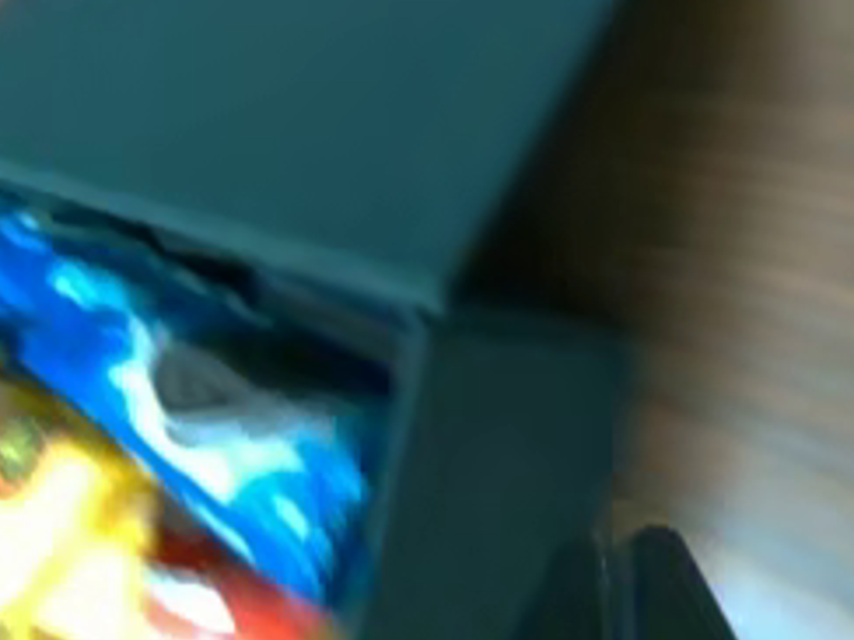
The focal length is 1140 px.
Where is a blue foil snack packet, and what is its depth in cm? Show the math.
Pixel: (229, 400)
Edge pixels: (103, 428), (223, 287)
Size in the image = √((223 - 103)² + (428 - 287)²) = 185 px
Actual size ≈ 4.1 cm
Distance from the camera = focal length × actual size / size in the image = 1140 × 4.1 / 185 = 25.3 cm
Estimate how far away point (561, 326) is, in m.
0.24
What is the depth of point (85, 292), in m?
0.27
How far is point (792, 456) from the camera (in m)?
0.25
